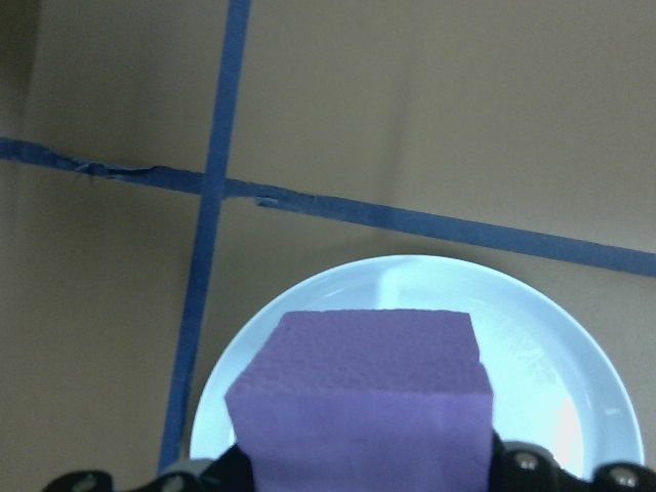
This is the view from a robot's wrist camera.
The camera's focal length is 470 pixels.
Operator: I'd like the distance from the camera to the pale blue plate at [574, 378]. Round it.
Robot: I'd estimate 21 centimetres.
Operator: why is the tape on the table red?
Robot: The tape isn't red, it's blue.
Operator: Looking at this photo, is the purple block at [363, 400] farther from the camera than the point at [19, 244]? Answer yes or no.
Robot: no
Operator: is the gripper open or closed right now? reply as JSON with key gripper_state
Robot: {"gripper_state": "closed"}
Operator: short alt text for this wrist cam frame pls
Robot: A purple block at the gripper above a pale round plate, with crossed strips of blue tape on a brown surface.
Operator: How far away from the viewer does the point at [507, 134] sit? Round it.
Robot: The camera is 21 centimetres from the point at [507, 134].
